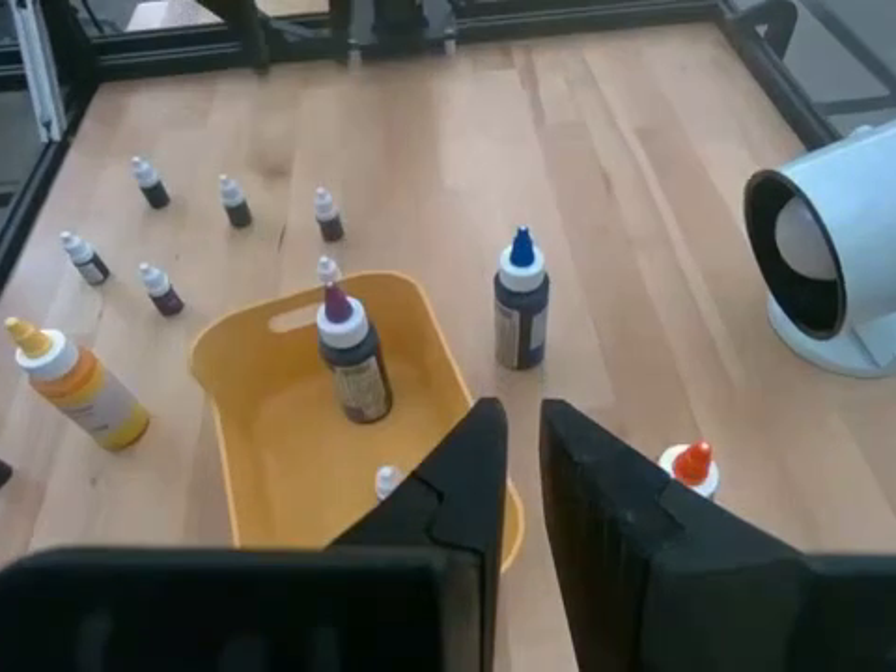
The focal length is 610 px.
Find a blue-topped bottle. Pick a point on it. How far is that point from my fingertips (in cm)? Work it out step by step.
Where the fingertips would meet: at (523, 437), depth ≈ 10.9 cm
Blue-topped bottle: at (523, 279), depth ≈ 35.8 cm
Forward = object depth − fingertip depth = 35.8 − 10.9 = 24.9 cm
Right of the fingertips ≈ 2.4 cm
Down from the fingertips ≈ -5.1 cm
Straight-line distance = √(forward² + right² + down²) = √(24.9² + 2.4² + (-5.1)²) = 25.5 cm
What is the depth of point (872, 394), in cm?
40.2
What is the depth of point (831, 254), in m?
0.32
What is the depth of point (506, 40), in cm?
70.1
